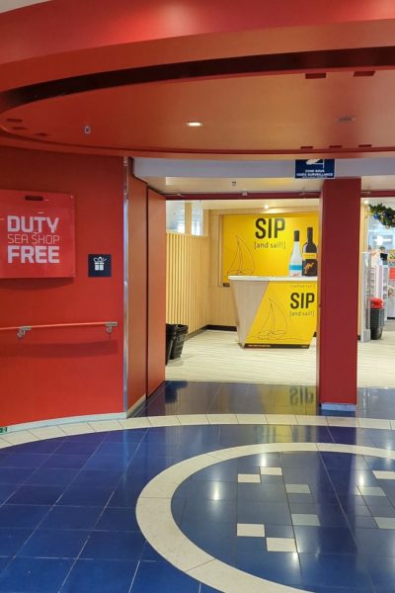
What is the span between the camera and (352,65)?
3455 millimetres

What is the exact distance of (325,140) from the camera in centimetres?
548

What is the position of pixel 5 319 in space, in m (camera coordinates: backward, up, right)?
(-6.04, -0.24, -2.00)

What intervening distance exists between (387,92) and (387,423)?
396 centimetres

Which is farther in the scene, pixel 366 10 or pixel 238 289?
pixel 238 289

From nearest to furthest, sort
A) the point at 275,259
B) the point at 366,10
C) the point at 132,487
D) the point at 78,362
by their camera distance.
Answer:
the point at 366,10 < the point at 132,487 < the point at 78,362 < the point at 275,259

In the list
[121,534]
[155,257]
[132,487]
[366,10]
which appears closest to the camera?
[366,10]

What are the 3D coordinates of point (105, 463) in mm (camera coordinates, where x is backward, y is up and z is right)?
(-5258, -1505, -835)

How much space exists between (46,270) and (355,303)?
3.68 m

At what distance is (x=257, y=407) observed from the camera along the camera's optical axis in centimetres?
718

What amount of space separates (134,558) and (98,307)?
3406 mm

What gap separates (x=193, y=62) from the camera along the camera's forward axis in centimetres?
375

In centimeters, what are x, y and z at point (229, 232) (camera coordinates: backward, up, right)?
(-1436, 157, 79)

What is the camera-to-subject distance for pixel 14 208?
598 centimetres

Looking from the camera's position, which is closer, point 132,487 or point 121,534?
point 121,534

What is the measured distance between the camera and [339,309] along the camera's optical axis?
714cm

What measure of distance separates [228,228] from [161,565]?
1139 centimetres

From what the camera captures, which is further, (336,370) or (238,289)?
(238,289)

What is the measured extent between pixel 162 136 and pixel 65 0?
2150 millimetres

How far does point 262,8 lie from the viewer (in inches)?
112

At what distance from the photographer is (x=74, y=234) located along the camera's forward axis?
6.36 meters

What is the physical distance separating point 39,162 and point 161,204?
2312 mm

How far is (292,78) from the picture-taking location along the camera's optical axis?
362cm
